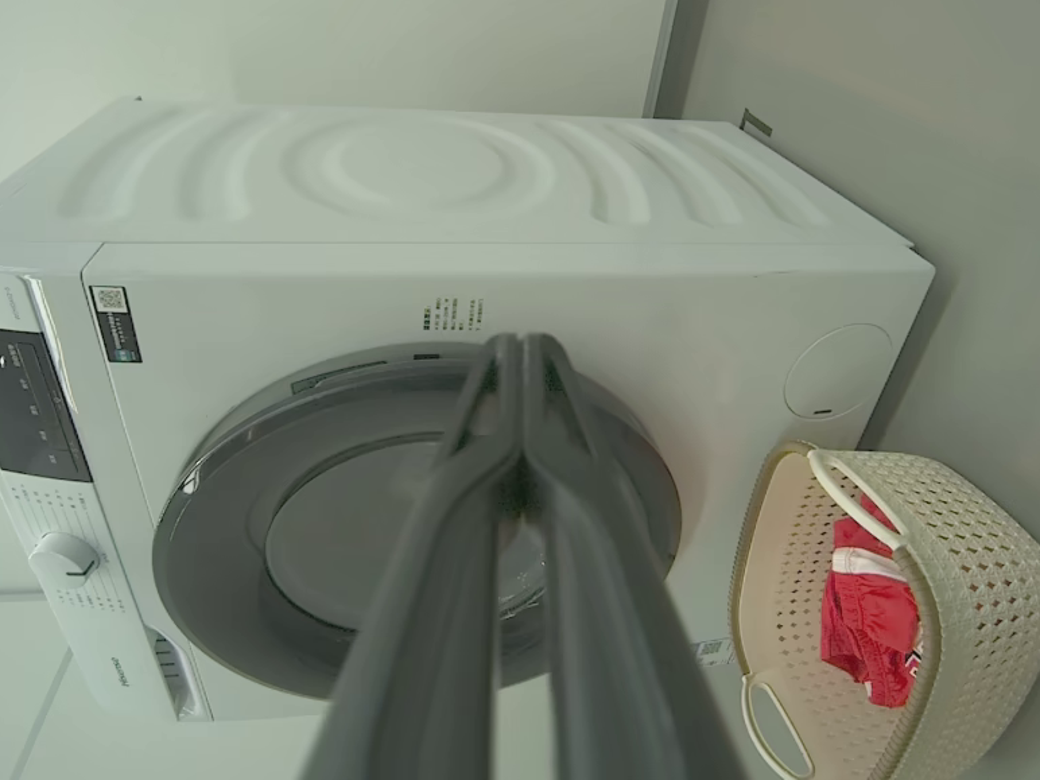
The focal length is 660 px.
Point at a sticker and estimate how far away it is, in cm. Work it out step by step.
Pixel: (117, 330)
Endpoints: (106, 286), (125, 361)
Size in the image = sqrt((125 - 106)^2 + (361 - 286)^2) = 77 px
True size: about 5.8 cm
Distance from the camera = focal length * true size / size in the image = 660 * 5.8 / 77 = 49.7 cm
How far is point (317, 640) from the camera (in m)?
0.673
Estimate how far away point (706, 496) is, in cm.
61.4
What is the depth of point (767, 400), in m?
0.560
